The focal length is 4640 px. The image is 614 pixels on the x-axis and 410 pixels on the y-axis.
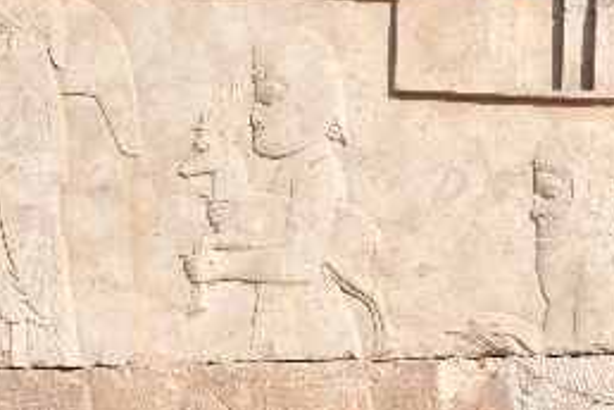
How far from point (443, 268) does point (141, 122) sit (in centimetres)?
95

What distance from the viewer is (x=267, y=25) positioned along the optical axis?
43.5 ft

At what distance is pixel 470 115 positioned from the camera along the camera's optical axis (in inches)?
521

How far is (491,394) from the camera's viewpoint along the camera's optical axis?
13.0m

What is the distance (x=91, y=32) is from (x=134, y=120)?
0.28m

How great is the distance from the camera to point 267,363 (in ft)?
42.7

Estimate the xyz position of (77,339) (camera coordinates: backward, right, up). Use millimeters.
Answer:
(-13005, -644, -377)

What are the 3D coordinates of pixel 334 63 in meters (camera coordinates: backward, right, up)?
(-13.25, 0.08, 0.40)

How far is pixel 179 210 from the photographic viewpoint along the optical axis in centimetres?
1314

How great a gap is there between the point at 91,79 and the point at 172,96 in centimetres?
24

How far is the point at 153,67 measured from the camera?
13210 mm

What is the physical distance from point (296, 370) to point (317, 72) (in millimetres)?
872

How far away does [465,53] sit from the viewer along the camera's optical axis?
1323cm

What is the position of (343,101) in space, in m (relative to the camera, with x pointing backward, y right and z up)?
(-13.24, 0.11, 0.30)

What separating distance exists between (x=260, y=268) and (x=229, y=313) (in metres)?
0.16

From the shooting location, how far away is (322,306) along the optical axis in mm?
13099

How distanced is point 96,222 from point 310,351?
0.71 meters

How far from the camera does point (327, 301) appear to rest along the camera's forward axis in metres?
13.1
